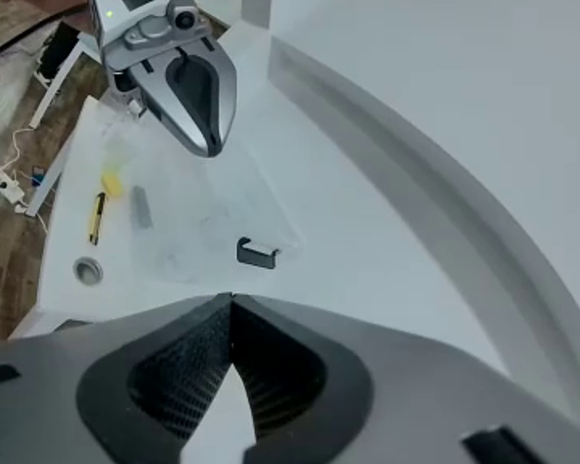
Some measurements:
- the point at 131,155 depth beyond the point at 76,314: 23.7 centimeters.
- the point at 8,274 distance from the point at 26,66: 177.0 centimeters.
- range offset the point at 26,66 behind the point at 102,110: 34.9 centimeters.
